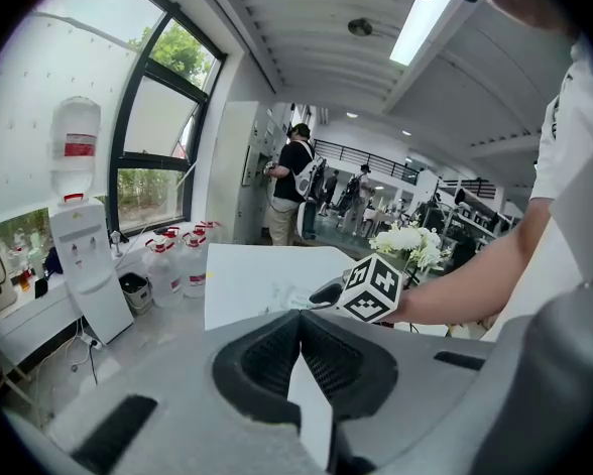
Input: Which is closest to the camera between the spot at pixel <222, 271> and the spot at pixel <206, 309>? Answer in a sentence.
Output: The spot at pixel <206, 309> is closest.
Input: i need the depth for the spot at pixel <248, 209>
Tell me briefly.
Output: Roughly 6.1 feet from the viewpoint.
Input: Which is the more faraway one, the spot at pixel <418, 125> or the spot at pixel <373, 141>? Answer in a sentence.
Output: It would be the spot at pixel <373, 141>.
Input: Is the spot at pixel <390, 181> nearer to the camera than the spot at pixel <255, 126>, or the other way round? Answer in a sentence.
Output: It's the spot at pixel <255, 126>.
Input: Work out how far the spot at pixel <255, 126> is from the spot at pixel <248, 209>. Tell me briefly.
Output: 3.2 feet or so.
Input: In three-dimensional space, how far apart are the spot at pixel <418, 125> and the spot at pixel <206, 309>? Answer in a sentence.
Output: They're about 11.7 feet apart.
